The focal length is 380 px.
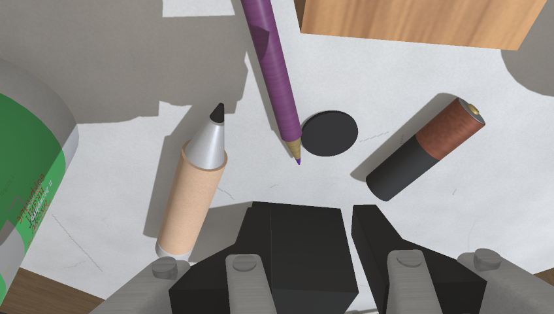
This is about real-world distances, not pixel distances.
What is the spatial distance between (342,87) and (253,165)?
52mm

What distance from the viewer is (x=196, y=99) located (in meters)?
0.138

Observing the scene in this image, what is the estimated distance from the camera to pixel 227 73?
0.131m

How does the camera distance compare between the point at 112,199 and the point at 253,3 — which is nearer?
the point at 253,3

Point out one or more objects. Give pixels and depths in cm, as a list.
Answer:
- pen (274, 70): 12.2 cm
- marker (193, 188): 14.5 cm
- coin (329, 133): 15.0 cm
- battery (425, 148): 14.5 cm
- cube (309, 260): 16.2 cm

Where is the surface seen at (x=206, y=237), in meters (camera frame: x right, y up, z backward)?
(-0.037, -0.043, -0.198)

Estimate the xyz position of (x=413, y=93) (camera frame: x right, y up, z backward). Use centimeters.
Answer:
(5.2, 2.4, -14.1)

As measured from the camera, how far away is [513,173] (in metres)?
0.176

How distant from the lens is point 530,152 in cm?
16.6

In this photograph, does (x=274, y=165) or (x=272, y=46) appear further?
(x=274, y=165)

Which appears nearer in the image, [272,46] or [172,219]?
[272,46]

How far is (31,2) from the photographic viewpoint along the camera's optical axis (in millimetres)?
111

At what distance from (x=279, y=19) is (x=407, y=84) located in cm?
5.4

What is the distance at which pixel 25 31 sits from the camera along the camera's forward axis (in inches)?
4.61

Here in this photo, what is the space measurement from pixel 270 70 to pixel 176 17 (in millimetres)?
33

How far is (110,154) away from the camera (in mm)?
154

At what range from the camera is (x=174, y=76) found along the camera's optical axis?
13.1cm

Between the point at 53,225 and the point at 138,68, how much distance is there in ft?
0.346
